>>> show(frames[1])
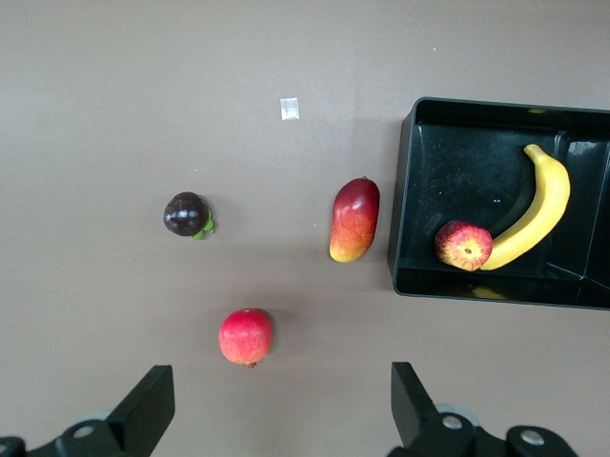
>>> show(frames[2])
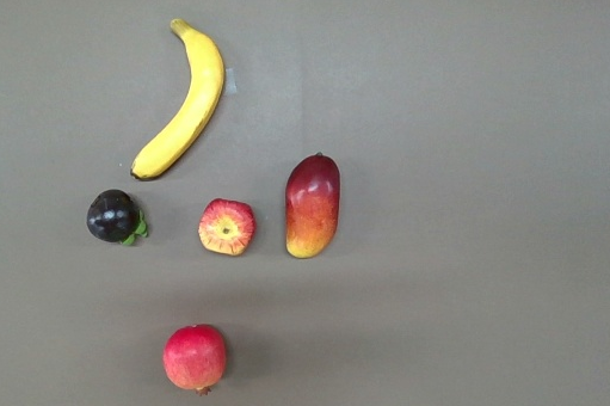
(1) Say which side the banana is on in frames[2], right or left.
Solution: left
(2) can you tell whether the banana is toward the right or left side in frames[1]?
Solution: right
